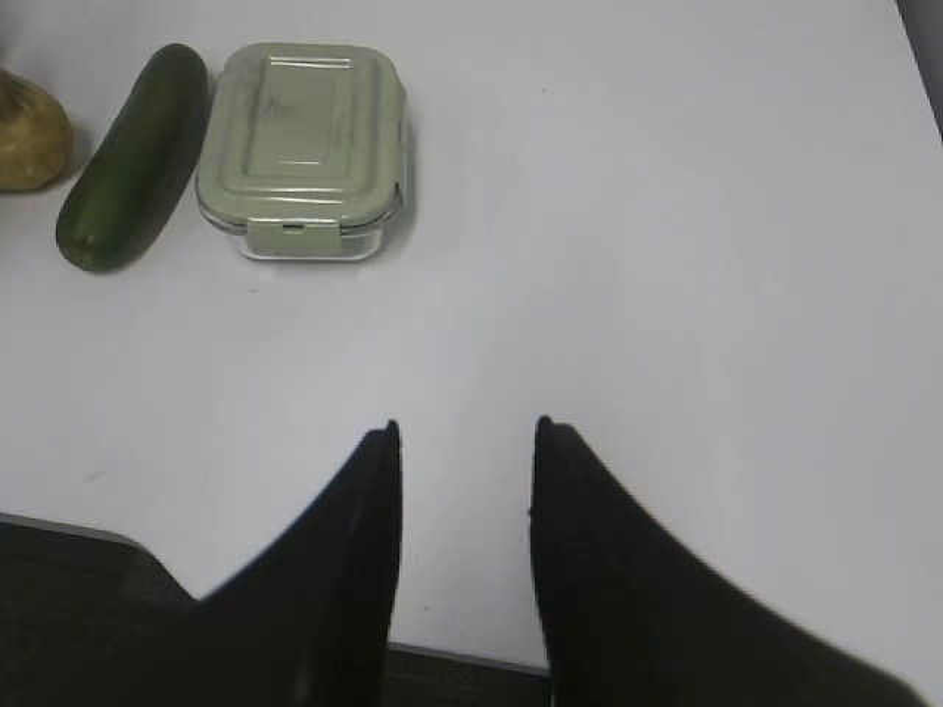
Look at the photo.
How far is the pear from me, looking through this camera? Answer in cm. Spell it out.
=> thirty-nine centimetres
Does the pear appear on the left or right relative to the tool tip?
=> left
how far r the fingers from the lunch box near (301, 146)
Answer in cm. Spell it out.
=> thirty centimetres
